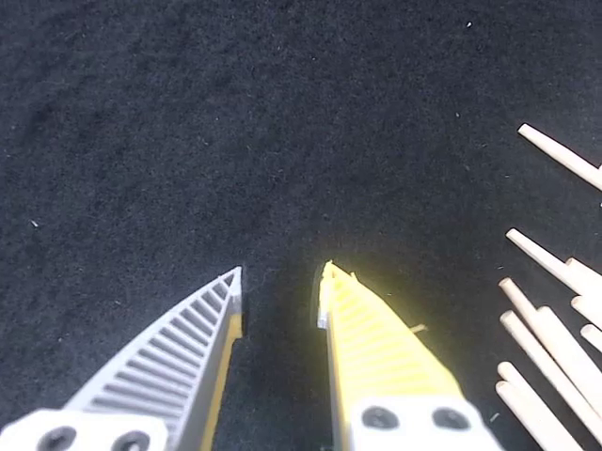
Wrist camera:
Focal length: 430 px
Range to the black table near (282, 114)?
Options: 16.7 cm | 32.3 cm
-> 16.7 cm
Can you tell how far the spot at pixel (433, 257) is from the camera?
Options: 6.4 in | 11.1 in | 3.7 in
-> 6.4 in
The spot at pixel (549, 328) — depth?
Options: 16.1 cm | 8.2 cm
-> 16.1 cm
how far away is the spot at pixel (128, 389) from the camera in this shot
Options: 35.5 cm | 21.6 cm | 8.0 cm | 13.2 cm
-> 8.0 cm
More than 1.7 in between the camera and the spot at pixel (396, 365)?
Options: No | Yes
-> Yes
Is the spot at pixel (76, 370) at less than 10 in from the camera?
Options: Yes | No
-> Yes
